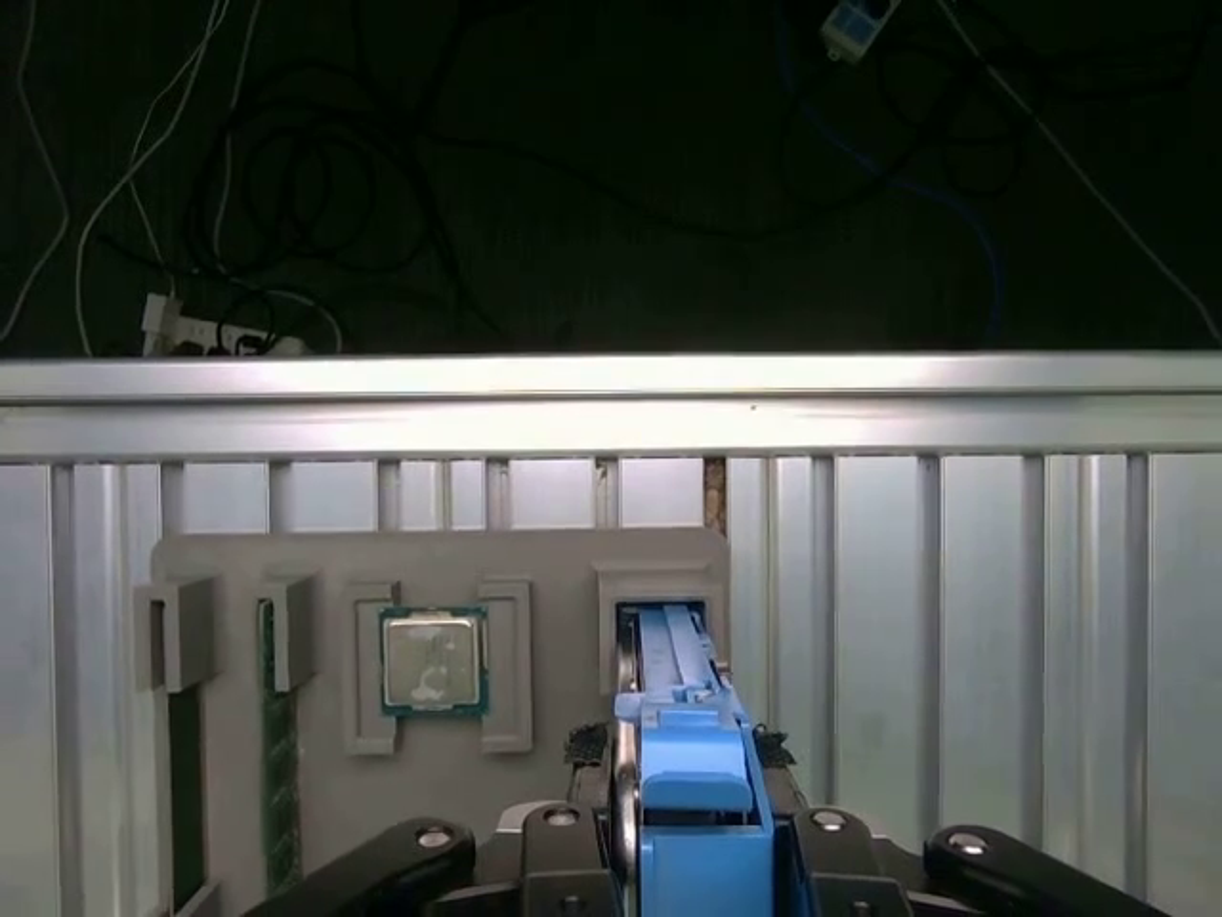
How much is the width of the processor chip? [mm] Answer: About 34 millimeters.
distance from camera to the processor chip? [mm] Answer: Around 256 millimeters.
